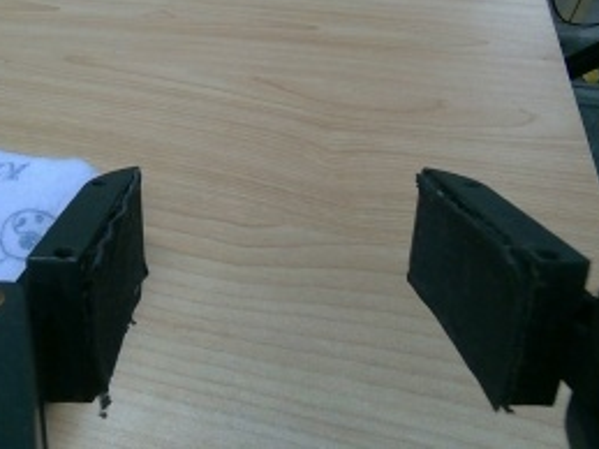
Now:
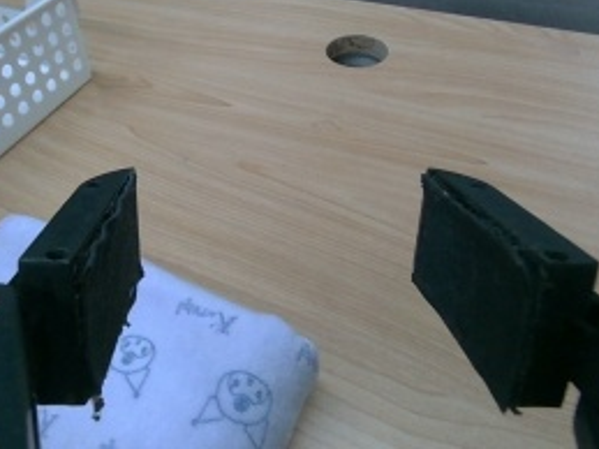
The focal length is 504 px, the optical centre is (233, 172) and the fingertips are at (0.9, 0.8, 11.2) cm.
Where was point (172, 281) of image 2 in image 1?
out of view
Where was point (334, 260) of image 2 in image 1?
[164, 127]
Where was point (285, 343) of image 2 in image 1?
[83, 178]
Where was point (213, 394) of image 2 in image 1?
out of view
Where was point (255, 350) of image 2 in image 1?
[47, 189]
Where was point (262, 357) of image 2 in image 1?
[54, 194]
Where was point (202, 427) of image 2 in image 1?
out of view
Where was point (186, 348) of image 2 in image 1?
out of view
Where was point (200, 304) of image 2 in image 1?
out of view
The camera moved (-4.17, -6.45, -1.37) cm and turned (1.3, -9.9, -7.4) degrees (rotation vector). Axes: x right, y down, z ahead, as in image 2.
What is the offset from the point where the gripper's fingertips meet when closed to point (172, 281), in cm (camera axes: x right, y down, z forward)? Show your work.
Same point in image 1: out of view, so can't triangulate
Depth ≈ 22.2 cm
Right of the camera = (x − centre x) × depth / focal length = (172 − 233) × 22.2 / 504 = -2.7 cm
Down from the camera = (y − centre y) × depth / focal length = (281 − 172) × 22.2 / 504 = 4.8 cm
Offset = (right, down, depth) − fingertips = (-2.7, 4.8, 22.2) − (0.9, 0.8, 11.2) = (-3.6, 4.0, 11.0) cm
Is that point where the fingertips would close? no
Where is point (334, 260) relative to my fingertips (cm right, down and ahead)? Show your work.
Same point in image 1: (164, 127)
Lens distortion: small
Without the rotation = (164, 127) rotated by (-1.3, 9.9, 7.4) degrees = (257, 136)
Parallax in y = 136 − 260 = -124 px
Pixels from centre = 136 − 172 = -36 px
Depth = (focal length × move down − pixels from centre × move ahead) / parallax = (504 × (-6.45) − (-36) × (-1.37)) / (-124) = (-3250.8 − 49.32) / (-124) = -3300.12 / (-124) = 26.6 cm
Right of the camera = (x − centre x) × depth / focal length = (334 − 233) × 26.6 / 504 = 5.3 cm
Down from the camera = (y − centre y) × depth / focal length = (260 − 172) × 26.6 / 504 = 4.6 cm
Offset = (right, down, depth) − fingertips = (5.3, 4.6, 26.6) − (0.9, 0.8, 11.2) = (4.4, 3.8, 15.4) cm
Is that point where the fingertips would close? no
